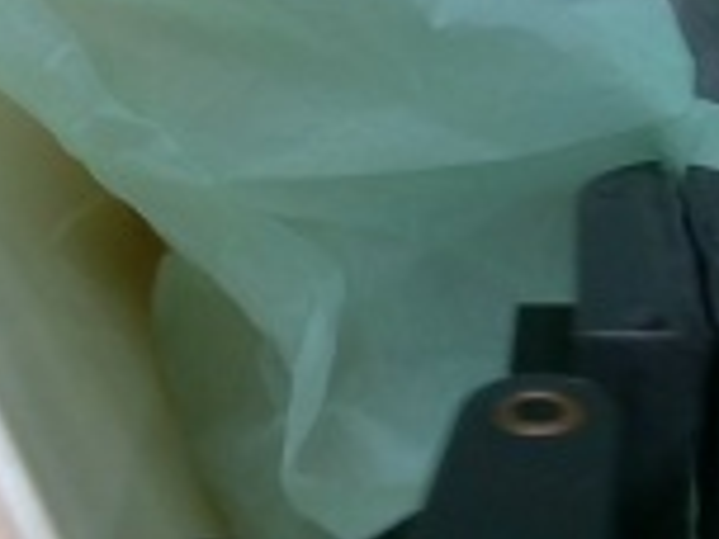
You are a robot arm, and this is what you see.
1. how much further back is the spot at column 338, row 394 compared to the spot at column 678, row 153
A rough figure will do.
2 cm
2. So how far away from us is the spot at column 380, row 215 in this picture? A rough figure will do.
10 cm
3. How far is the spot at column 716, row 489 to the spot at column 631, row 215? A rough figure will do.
3 cm
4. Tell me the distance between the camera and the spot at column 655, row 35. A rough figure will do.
9 cm
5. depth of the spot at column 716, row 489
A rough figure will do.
8 cm
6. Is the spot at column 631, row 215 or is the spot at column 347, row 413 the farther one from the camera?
the spot at column 347, row 413
